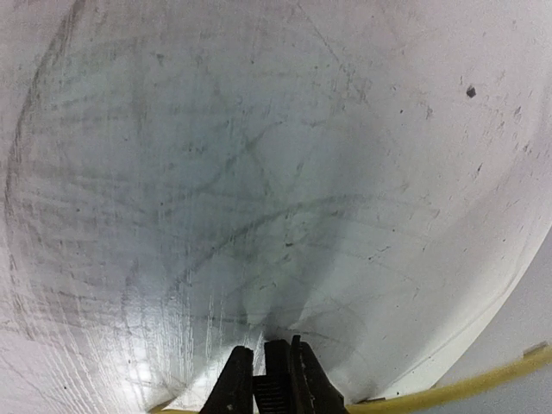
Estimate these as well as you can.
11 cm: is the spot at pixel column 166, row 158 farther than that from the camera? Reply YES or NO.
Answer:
NO
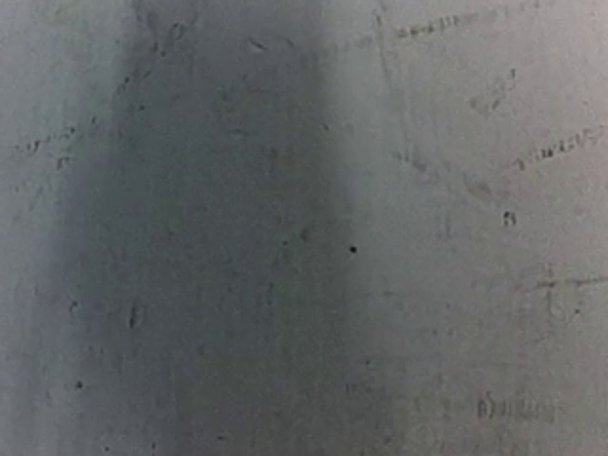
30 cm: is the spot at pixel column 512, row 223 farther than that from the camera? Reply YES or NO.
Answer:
NO
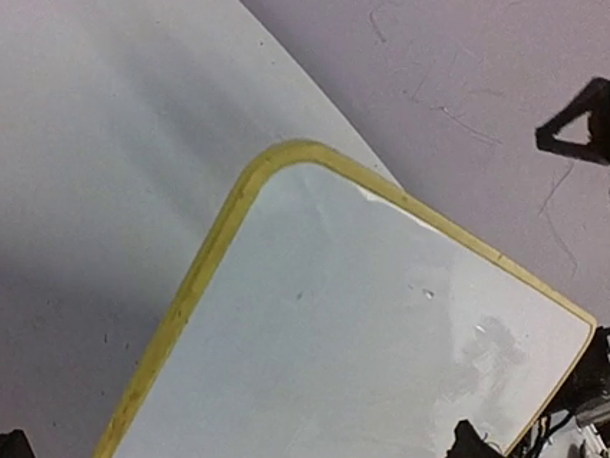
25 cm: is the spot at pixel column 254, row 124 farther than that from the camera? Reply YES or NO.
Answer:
YES
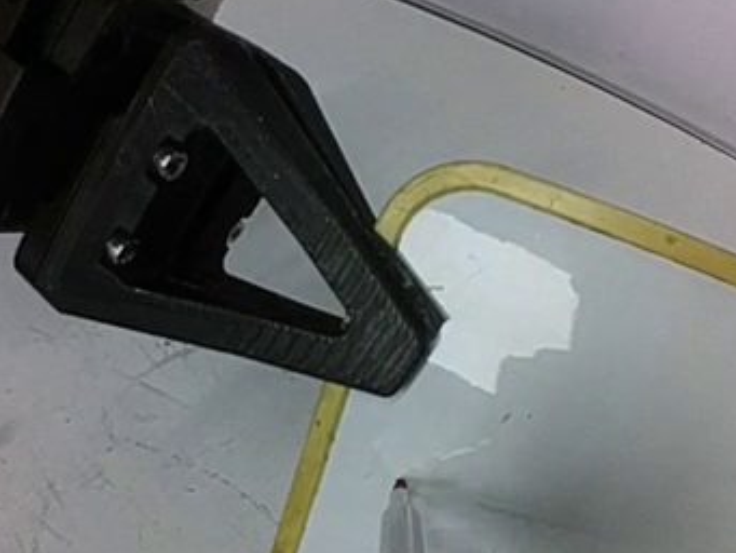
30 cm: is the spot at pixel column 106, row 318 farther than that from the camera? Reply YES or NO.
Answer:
NO
